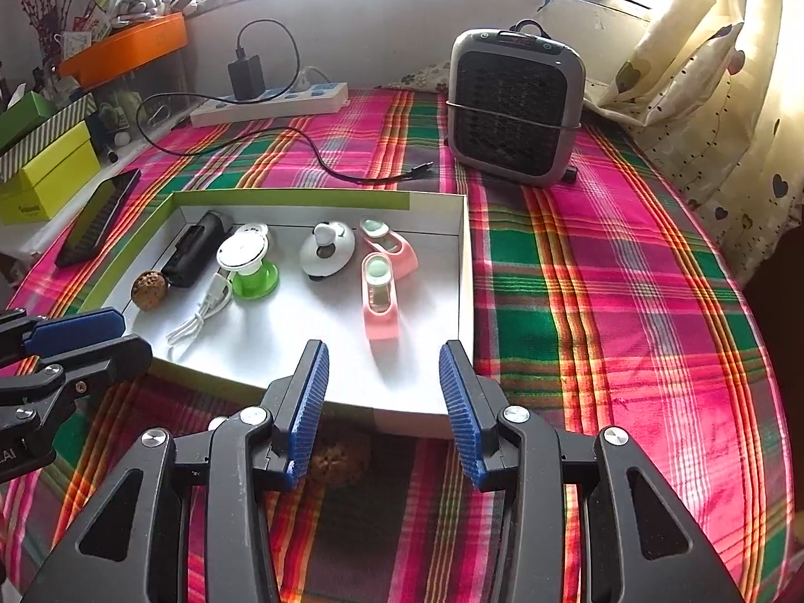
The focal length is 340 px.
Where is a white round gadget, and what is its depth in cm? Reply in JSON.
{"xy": [328, 247], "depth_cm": 21.0}
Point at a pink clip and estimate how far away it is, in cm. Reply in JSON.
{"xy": [378, 235], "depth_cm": 21.1}
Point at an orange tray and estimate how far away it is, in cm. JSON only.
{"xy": [143, 43], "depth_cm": 38.9}
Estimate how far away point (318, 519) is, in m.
0.119
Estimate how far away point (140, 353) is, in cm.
11.5
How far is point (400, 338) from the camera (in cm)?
18.5
